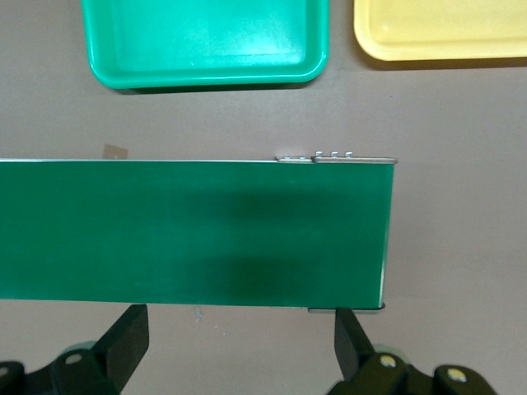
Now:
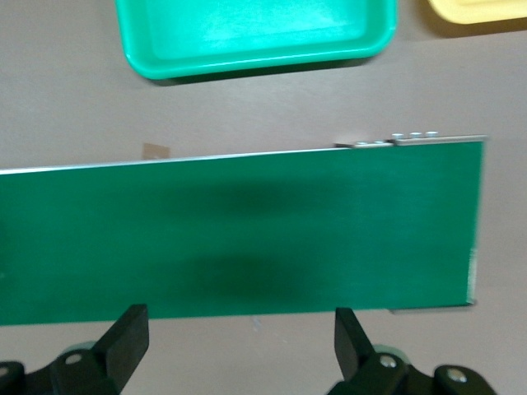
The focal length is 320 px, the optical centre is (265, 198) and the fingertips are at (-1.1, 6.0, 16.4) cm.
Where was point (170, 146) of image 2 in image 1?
[128, 149]
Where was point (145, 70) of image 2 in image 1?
[107, 80]
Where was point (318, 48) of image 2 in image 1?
[263, 71]
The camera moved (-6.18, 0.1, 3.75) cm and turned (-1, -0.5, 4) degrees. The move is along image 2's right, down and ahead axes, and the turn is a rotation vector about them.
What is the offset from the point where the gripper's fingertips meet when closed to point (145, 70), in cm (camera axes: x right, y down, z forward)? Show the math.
Same point in image 1: (107, 80)
Lens distortion: small
Corrected for the turn = (107, 80) rotated by (1, 0.5, -4) degrees = (101, 85)
Parallax in x = 101 − 145 = -44 px
Pixels from centre = 101 − 265 = -164 px
Depth = (focal length × move right − pixels from centre × move ahead) / parallax = (320 × (-6.18) − (-164) × 3.75) / (-44) = (-1977.6 − (-615)) / (-44) = -1362.6 / (-44) = 31.0 cm
Right of the camera ≈ -11.7 cm
Down from the camera ≈ -12.5 cm
From the fingertips = (right, down, depth) − fingertips = (-11.7, -12.5, 31.0) − (-1.1, 6.0, 16.4) = (-10.6, -18.5, 14.6) cm
Would the fingertips close on that exact spot? no
